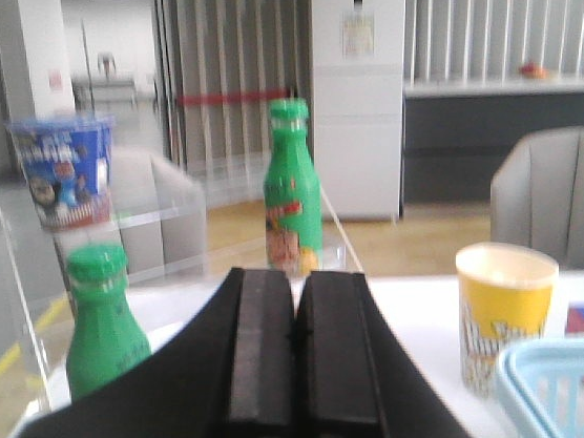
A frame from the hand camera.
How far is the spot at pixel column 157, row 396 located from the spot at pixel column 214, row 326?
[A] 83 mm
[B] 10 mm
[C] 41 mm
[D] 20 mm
[D] 20 mm
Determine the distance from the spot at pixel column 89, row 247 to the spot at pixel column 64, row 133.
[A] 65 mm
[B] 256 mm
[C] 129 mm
[C] 129 mm
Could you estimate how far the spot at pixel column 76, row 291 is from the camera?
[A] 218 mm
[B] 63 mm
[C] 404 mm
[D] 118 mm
[C] 404 mm
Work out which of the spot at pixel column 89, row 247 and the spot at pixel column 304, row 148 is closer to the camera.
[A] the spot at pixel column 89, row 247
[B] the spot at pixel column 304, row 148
[A] the spot at pixel column 89, row 247
